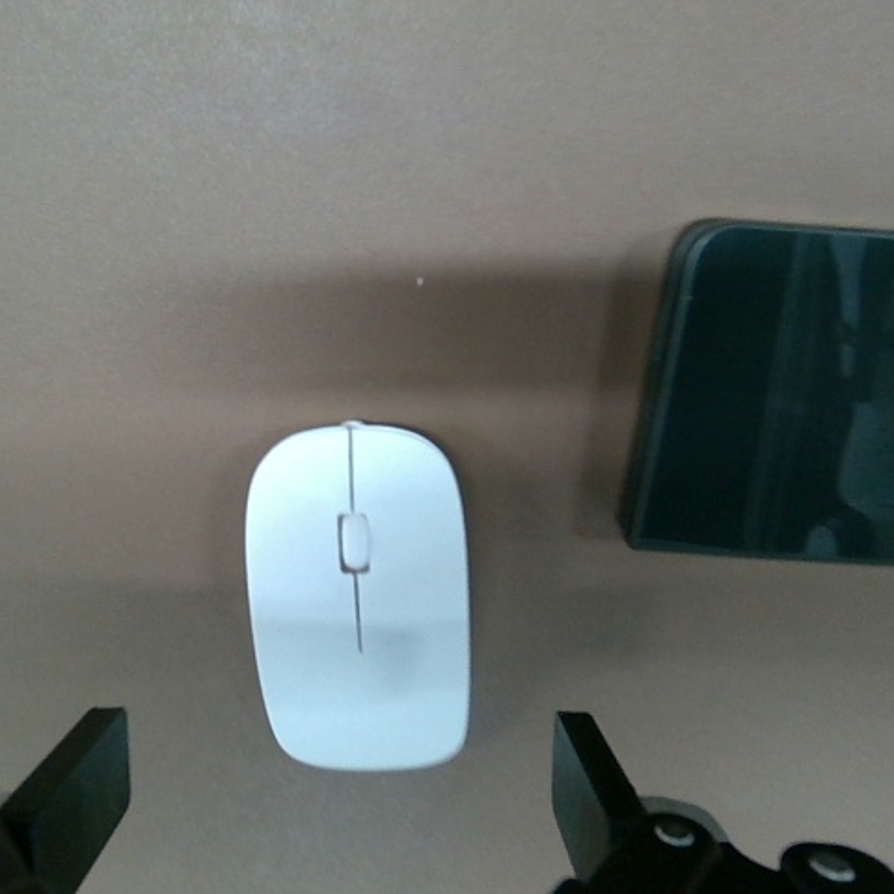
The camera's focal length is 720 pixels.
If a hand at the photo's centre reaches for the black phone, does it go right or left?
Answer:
right
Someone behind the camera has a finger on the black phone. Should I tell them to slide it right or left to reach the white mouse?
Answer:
left
